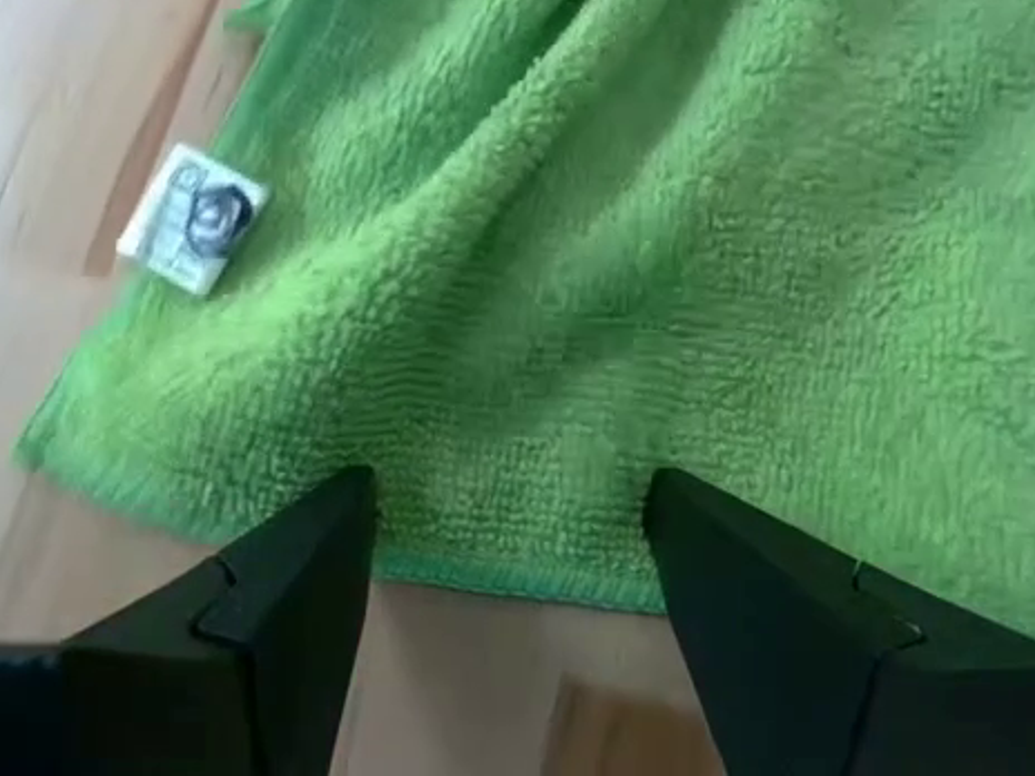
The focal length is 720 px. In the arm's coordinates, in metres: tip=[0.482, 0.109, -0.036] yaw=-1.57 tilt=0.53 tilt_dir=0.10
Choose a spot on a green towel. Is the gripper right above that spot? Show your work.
Green towel: at (679, 266)
Spot straight below the gripper: (526, 508)
Gap right in the image ≈ 0.027 m
Gap up in the image ≈ 0.040 m
Image right, in the arm's axes = (cos(yaw), sin(yaw)) = (cos(-1.57), sin(-1.57)) = (0.001, -1.000)
Image up, in the arm's axes = (-sin(yaw), cos(yaw)) = (1.000, 0.001)
Move = gap right · image right + gap up · image up = 0.027 · (0.001, -1.000) + 0.040 · (1.000, 0.001) = (0.040, -0.027) m
Goal = tip + move = (0.482, 0.109) + (0.040, -0.027) = (0.522, 0.082) m
Length of the move = √(0.040² + (-0.027)²) = 0.048 m
Lined up (within 0.02 m)? 0.048 ≥ 0.02, so no
